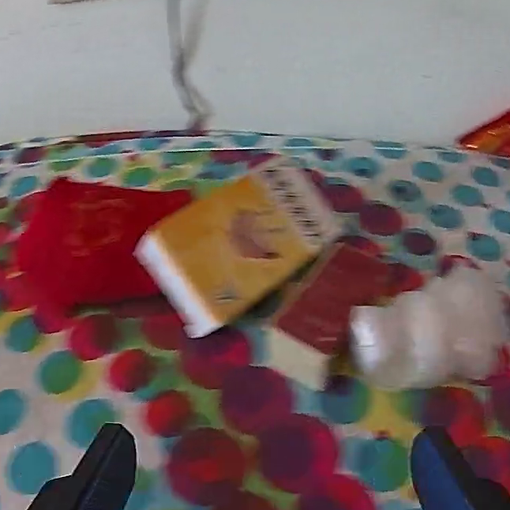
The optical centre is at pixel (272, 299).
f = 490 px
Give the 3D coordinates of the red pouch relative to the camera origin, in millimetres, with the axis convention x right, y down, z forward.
[-84, -33, 217]
